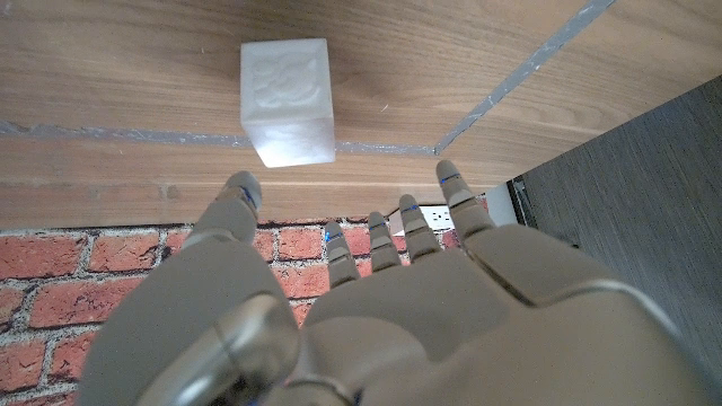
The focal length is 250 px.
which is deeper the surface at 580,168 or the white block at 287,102 The surface at 580,168
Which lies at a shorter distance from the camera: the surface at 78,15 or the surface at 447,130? The surface at 78,15
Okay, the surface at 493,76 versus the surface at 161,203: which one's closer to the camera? The surface at 493,76
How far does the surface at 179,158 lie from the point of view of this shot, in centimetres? 25.8 cm
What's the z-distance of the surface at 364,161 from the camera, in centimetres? 31.6 cm
